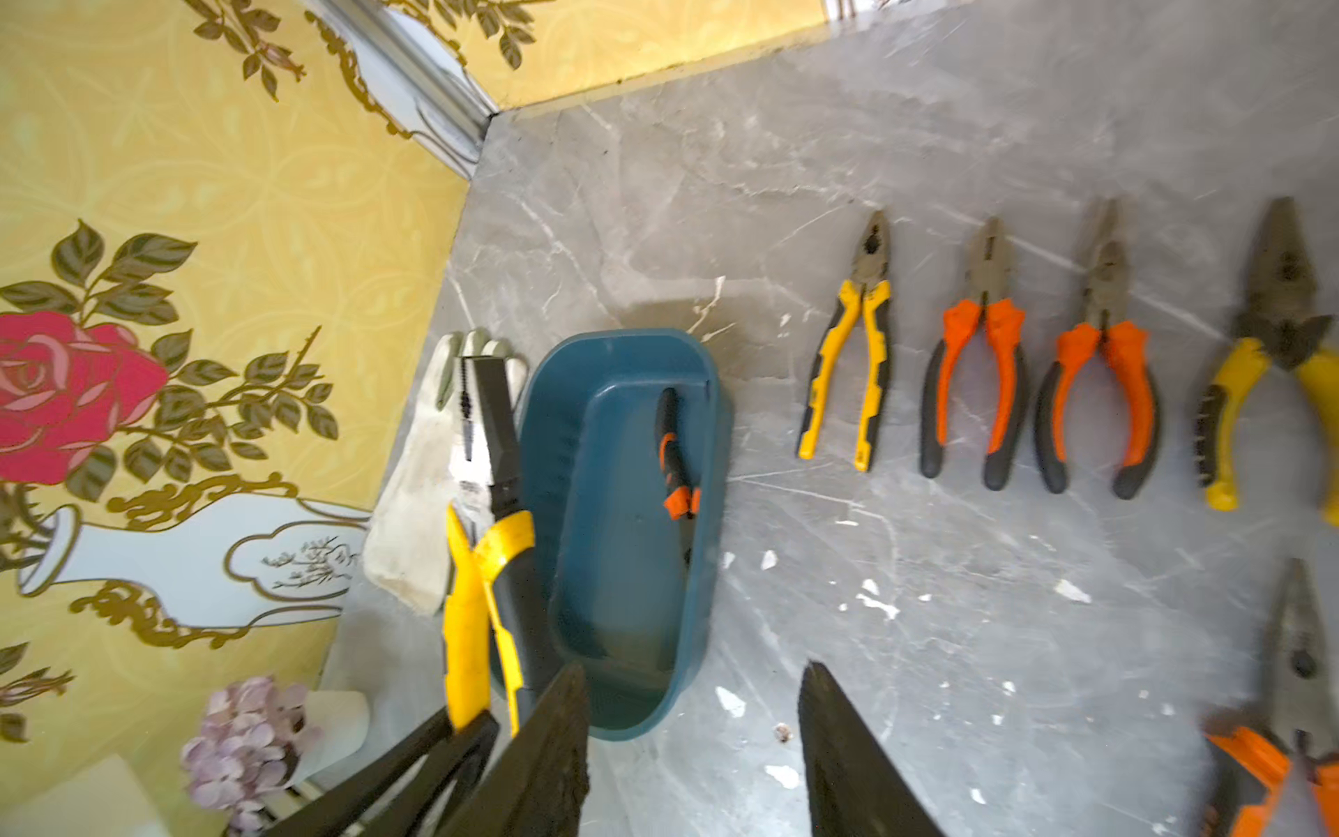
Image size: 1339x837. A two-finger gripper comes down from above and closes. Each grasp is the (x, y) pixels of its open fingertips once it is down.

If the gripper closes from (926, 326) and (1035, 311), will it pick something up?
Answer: Yes

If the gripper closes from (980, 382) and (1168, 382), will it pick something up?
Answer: Yes

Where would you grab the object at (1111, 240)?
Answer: [[946, 307], [1084, 392]]

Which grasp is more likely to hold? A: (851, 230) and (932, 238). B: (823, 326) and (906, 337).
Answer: B

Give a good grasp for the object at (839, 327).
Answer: [[812, 335], [911, 344]]

